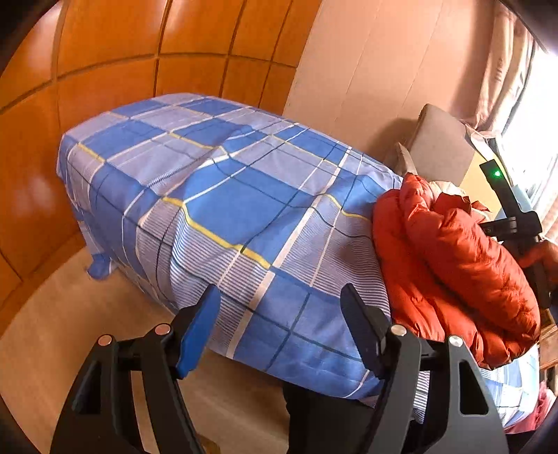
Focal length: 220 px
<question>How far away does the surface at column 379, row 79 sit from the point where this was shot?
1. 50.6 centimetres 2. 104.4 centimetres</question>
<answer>2.</answer>
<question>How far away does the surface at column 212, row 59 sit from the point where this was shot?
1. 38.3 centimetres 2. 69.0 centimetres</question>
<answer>2.</answer>
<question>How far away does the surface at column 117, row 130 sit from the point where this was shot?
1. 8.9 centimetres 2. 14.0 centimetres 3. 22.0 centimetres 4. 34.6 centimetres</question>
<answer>4.</answer>
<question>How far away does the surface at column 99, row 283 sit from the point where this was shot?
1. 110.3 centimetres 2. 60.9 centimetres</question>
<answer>2.</answer>
